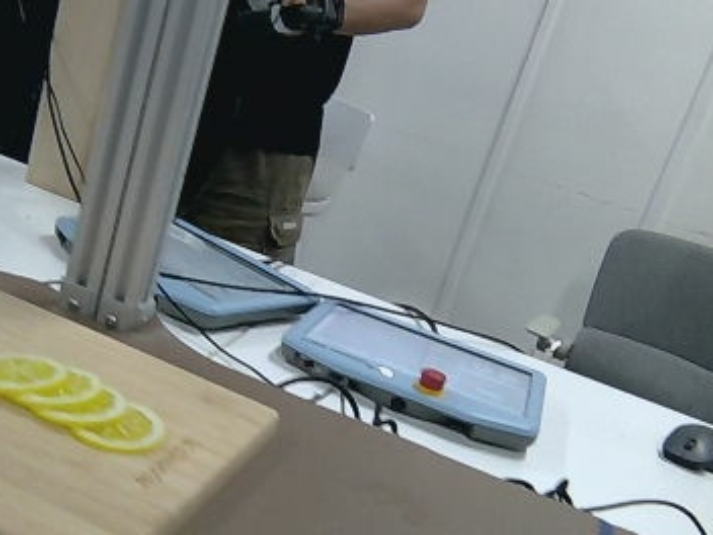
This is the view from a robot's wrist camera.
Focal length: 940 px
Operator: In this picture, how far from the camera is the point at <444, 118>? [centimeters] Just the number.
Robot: 253
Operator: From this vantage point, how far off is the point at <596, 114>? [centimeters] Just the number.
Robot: 244
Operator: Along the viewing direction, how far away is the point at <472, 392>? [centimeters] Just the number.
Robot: 110
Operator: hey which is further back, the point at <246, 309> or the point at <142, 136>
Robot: point at <246, 309>
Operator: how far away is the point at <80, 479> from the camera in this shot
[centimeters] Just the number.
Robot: 49
